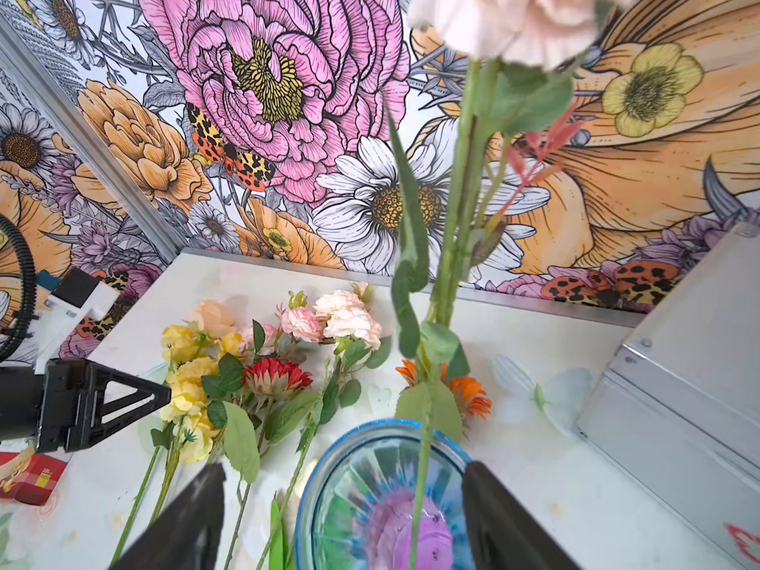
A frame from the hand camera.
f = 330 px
[request] The metal box at pixel (725, 362) right of the gripper? True or false?
[reply] true
[request] From the camera, how far is the metal box at pixel (725, 362) (inches)?
[reply] That's 8.4 inches.
